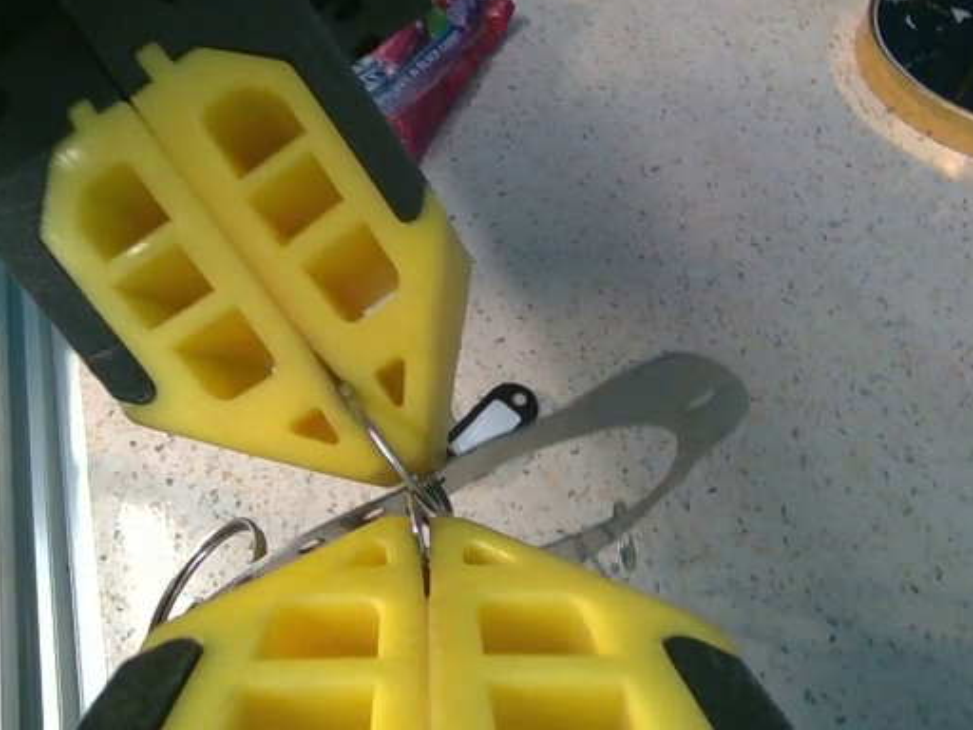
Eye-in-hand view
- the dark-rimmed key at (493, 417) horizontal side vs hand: right
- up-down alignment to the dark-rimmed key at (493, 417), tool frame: down 0.11 metres
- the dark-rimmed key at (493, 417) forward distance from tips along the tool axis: 0.18 metres
